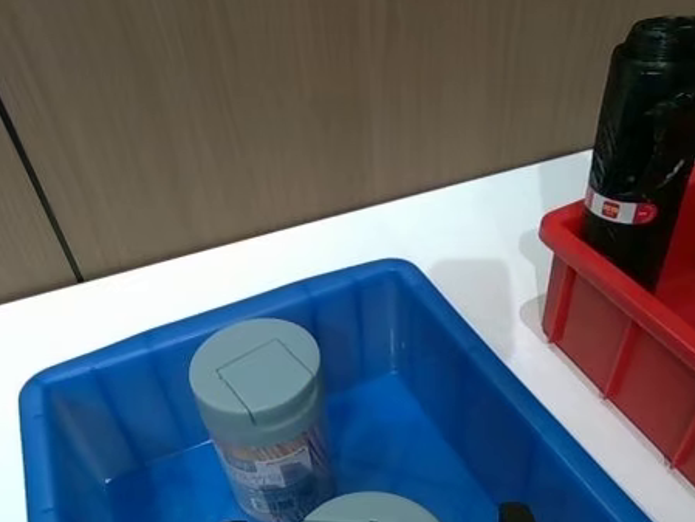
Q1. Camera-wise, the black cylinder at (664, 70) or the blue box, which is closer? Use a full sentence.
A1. From the camera's viewpoint, the closer of the black cylinder at (664, 70) and the blue box is the black cylinder.

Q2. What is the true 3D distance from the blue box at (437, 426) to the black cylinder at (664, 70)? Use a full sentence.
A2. The segment joining the blue box at (437, 426) and the black cylinder at (664, 70) has a length of 17.9 centimetres.

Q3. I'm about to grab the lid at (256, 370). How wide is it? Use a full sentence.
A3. Edge to edge, the lid at (256, 370) spans 4.6 centimetres.

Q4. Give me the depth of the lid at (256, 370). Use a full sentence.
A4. Looking through the camera, the lid at (256, 370) is about 22.2 centimetres away.

